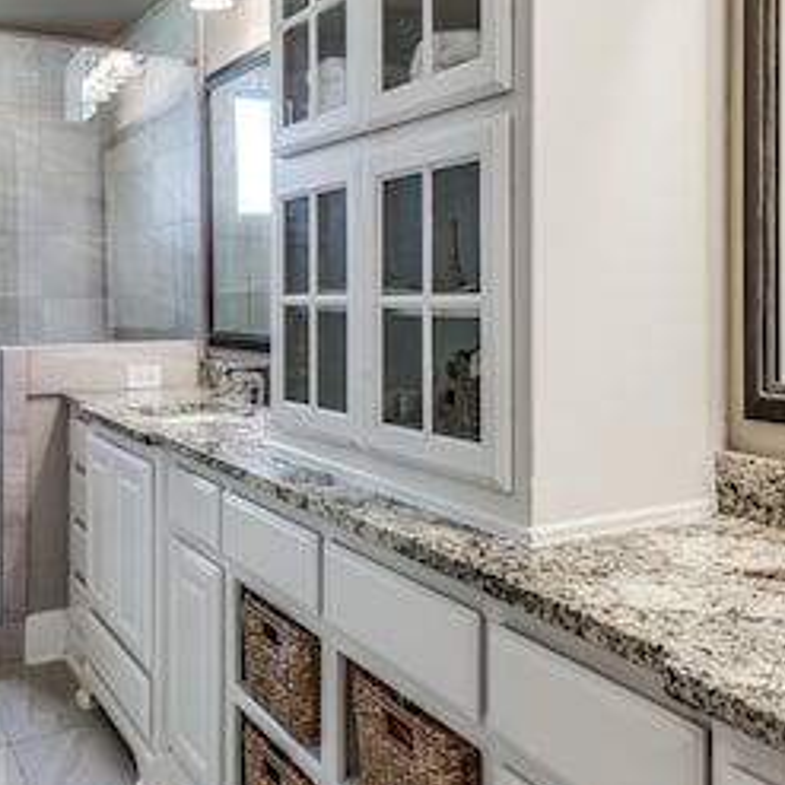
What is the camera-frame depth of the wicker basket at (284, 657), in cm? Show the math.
Edge pixels: (241, 587), (314, 748)
Actual size across the view ≈ 31.7 cm
Size in pixels = √((314 - 241)² + (748 - 587)²) = 177 px
Focal length ≈ 940 px
Distance from the camera = focal length · actual size / size in pixels = 940 · 31.7 / 177 = 168.4 cm
